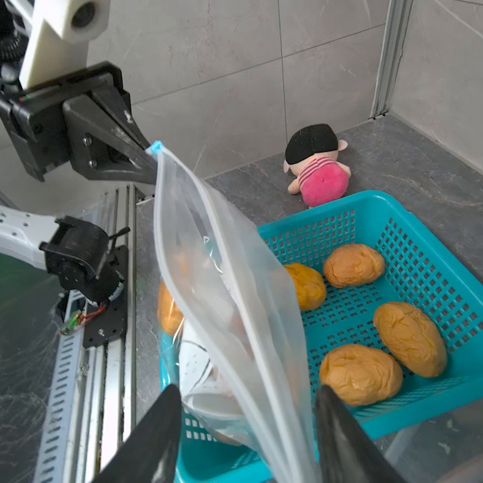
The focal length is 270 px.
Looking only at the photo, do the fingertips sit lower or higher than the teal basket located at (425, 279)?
lower
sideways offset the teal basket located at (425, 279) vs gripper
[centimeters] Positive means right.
21.4
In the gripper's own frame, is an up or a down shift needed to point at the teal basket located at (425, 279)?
down
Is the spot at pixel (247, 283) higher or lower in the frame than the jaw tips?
higher
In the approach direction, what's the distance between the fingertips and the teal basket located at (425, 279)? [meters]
0.221
